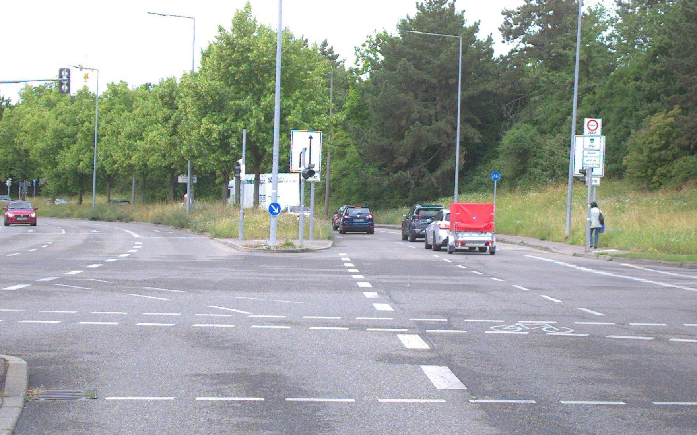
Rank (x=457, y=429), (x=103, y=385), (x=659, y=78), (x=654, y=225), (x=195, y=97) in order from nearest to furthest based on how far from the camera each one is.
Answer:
1. (x=457, y=429)
2. (x=103, y=385)
3. (x=654, y=225)
4. (x=195, y=97)
5. (x=659, y=78)

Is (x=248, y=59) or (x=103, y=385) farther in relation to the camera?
(x=248, y=59)

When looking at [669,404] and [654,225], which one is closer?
[669,404]

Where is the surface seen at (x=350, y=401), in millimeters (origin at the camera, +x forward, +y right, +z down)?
(10370, 14, 1390)

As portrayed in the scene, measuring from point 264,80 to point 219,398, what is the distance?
52.7m

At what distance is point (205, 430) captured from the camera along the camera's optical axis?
29.7ft

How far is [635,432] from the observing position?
914 cm

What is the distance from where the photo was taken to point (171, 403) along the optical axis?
33.4 ft

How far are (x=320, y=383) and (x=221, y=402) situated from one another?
1356mm

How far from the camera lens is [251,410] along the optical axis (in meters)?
9.71

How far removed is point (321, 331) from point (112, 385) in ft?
17.1

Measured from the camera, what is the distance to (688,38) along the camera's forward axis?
70.2m

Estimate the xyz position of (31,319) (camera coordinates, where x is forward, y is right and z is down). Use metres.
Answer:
(16.95, -3.95, 1.27)

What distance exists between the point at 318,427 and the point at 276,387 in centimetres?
177

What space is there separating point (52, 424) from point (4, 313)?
29.2 ft

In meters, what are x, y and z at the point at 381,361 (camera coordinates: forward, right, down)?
(12.88, 0.31, 1.35)

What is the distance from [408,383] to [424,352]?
230 cm

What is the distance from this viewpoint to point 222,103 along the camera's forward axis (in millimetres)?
61367

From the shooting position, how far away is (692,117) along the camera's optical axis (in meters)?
70.1

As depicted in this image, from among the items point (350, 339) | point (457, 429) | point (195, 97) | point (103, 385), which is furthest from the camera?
point (195, 97)

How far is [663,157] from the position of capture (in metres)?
71.6

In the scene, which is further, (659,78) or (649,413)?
(659,78)

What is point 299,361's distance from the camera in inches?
502
